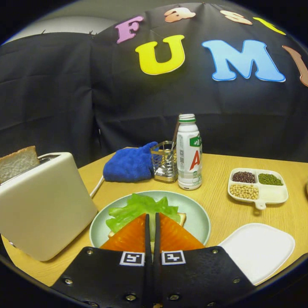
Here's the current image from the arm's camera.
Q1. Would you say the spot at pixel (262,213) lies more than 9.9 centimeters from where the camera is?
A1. yes

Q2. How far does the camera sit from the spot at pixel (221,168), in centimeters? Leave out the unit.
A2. 41.3

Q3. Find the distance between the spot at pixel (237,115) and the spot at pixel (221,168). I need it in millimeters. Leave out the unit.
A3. 313

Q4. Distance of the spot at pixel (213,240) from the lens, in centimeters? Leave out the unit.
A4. 17.1

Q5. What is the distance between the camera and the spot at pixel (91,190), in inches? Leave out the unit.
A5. 15.4

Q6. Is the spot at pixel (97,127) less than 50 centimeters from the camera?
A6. no

